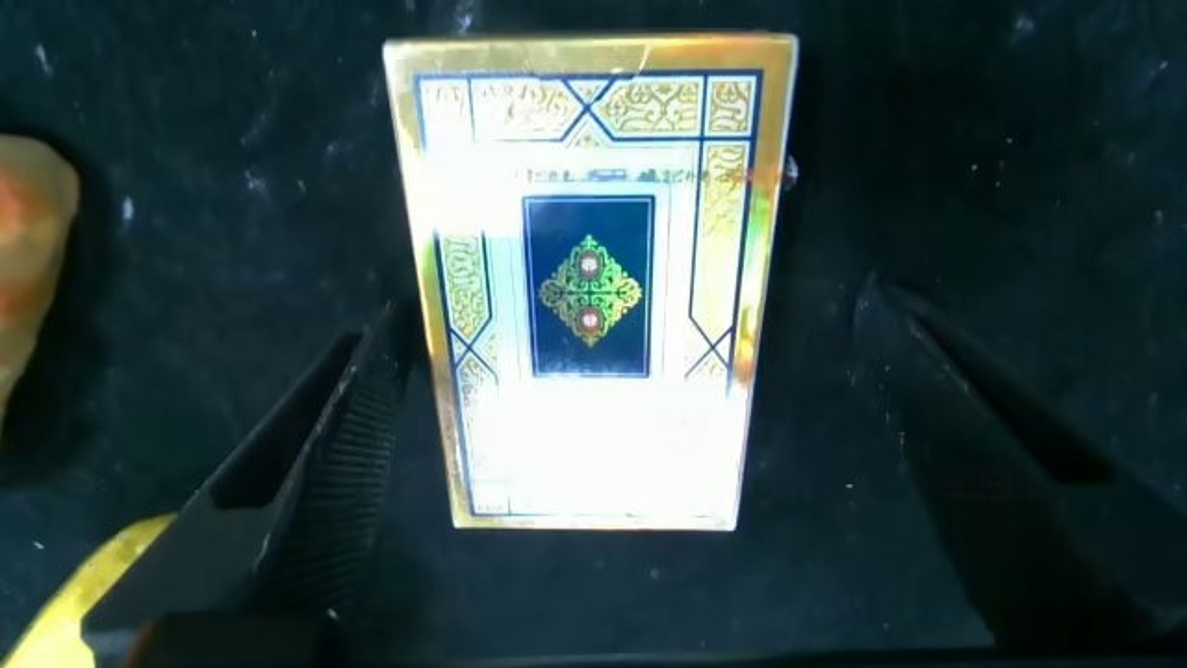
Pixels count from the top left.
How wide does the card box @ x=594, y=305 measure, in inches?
2.3
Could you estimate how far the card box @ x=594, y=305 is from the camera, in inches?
4.1
